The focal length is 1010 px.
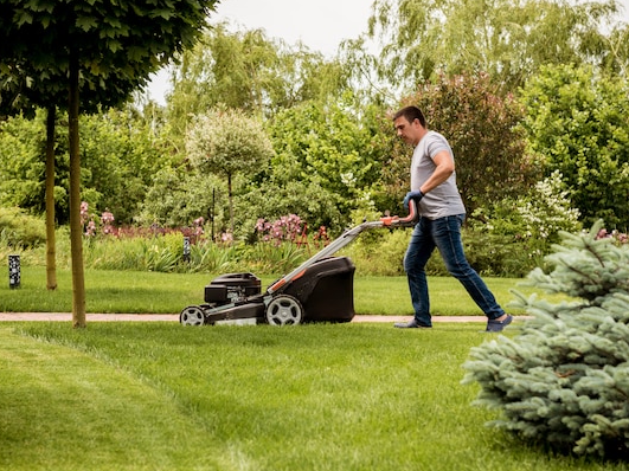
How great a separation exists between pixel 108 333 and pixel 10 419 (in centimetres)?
353

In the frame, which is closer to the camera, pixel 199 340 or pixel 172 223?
pixel 199 340

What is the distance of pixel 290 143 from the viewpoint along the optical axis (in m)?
25.6

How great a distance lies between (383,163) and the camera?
76.0ft

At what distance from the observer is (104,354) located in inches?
290

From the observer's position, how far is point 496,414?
5.09 meters

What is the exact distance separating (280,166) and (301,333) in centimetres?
1600

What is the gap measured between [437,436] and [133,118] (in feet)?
102

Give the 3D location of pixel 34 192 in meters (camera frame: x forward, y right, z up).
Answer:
(22.95, -6.40, 0.99)

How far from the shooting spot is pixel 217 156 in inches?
785

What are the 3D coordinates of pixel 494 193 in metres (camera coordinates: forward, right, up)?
(19.74, 3.52, 0.82)

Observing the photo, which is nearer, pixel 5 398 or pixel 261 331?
pixel 5 398

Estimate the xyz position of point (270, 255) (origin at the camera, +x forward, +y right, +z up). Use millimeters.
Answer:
(17880, -779, -347)

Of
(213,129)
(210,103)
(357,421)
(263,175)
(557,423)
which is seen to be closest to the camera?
(557,423)

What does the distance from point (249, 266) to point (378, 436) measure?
12.7m

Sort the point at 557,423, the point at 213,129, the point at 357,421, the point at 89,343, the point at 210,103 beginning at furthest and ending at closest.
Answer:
the point at 210,103, the point at 213,129, the point at 89,343, the point at 357,421, the point at 557,423

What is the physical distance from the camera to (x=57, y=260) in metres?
17.9

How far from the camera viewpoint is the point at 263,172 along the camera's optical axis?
2478cm

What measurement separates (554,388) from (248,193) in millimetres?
18857

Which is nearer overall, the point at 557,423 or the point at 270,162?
the point at 557,423

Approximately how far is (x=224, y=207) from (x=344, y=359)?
49.9 feet

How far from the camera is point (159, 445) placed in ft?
15.3

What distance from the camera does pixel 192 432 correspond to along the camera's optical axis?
16.1 ft
